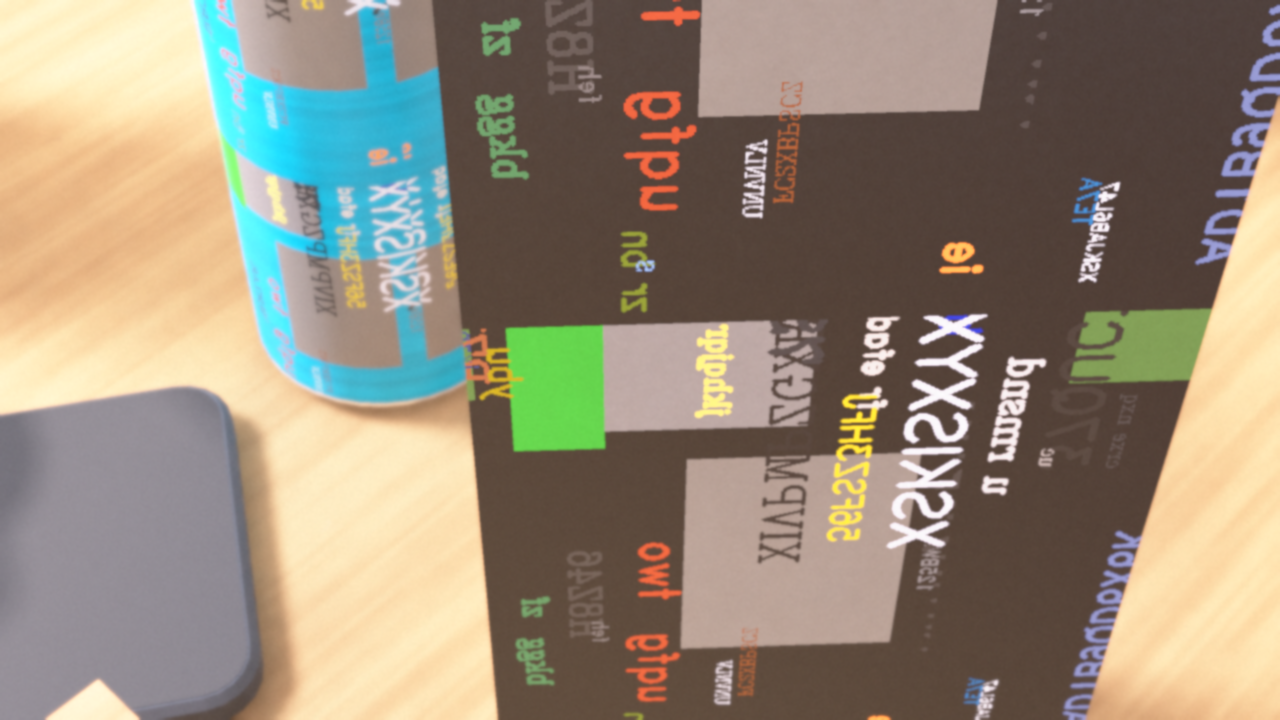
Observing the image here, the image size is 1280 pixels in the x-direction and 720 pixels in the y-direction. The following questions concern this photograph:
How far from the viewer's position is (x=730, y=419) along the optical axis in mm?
211

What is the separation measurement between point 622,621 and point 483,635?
0.136 meters

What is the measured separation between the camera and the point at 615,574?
231 mm

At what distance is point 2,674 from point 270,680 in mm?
46

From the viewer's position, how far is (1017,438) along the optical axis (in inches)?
8.49

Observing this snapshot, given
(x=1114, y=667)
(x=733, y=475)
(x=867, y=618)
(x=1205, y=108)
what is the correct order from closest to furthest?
(x=1205, y=108), (x=733, y=475), (x=867, y=618), (x=1114, y=667)

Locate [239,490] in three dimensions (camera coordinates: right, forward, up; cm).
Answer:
(-7.5, 38.3, -2.4)

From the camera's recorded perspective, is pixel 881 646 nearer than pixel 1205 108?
No

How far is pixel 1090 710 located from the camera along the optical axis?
0.360 meters

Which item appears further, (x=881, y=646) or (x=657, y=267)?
(x=881, y=646)

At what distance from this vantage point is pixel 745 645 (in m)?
0.243

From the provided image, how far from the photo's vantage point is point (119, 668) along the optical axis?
1.165ft

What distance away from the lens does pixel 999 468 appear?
21.9 centimetres

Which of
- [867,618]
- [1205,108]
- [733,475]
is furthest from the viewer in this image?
[867,618]

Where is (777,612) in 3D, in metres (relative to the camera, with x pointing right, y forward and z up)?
(0.016, 0.238, -0.029)

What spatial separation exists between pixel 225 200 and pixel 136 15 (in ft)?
0.229

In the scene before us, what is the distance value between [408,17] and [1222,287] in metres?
0.190

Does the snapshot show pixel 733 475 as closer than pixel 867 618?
Yes

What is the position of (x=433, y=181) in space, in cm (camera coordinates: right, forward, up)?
(-3.6, 36.1, 3.1)

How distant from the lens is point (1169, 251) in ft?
0.641

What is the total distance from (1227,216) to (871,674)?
8.1 cm

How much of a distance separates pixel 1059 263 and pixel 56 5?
35.2 centimetres

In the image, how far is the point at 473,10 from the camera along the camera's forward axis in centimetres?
17.0
